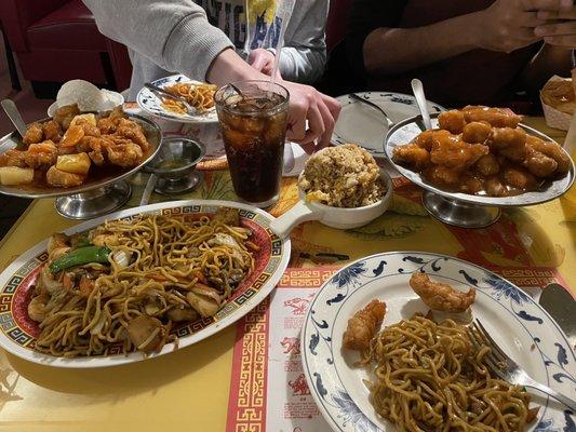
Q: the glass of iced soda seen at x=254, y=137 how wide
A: ~7.9 centimetres
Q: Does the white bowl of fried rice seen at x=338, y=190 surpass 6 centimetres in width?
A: Yes
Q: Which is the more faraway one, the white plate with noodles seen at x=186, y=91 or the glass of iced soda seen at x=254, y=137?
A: The white plate with noodles
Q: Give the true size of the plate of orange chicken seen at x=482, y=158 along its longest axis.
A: ~23.4 centimetres
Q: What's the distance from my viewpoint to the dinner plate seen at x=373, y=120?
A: ~98.6 centimetres
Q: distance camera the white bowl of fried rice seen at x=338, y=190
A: ~78.4 centimetres
